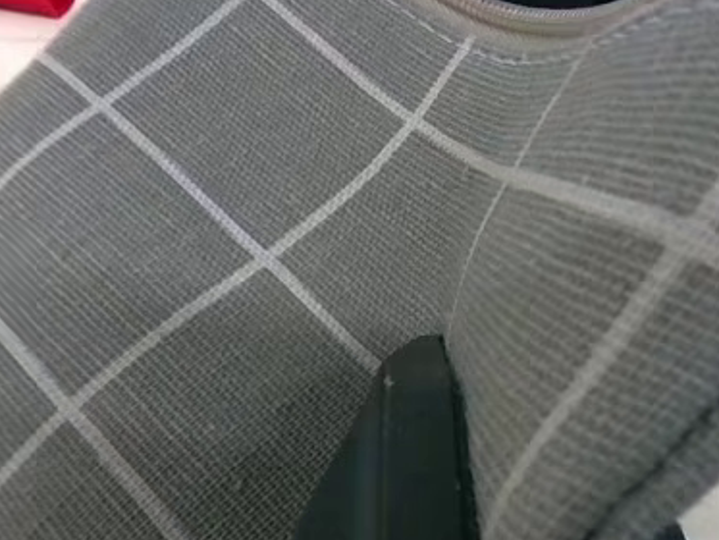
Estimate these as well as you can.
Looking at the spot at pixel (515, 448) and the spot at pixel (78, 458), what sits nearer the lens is the spot at pixel (515, 448).
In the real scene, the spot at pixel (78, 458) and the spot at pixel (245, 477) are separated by 22 millimetres, point to point.
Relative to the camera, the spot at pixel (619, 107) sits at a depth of 66 millimetres.
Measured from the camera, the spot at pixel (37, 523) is 93 millimetres away.
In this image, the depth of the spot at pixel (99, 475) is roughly 93 millimetres.
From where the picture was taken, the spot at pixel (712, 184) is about 55 millimetres away.
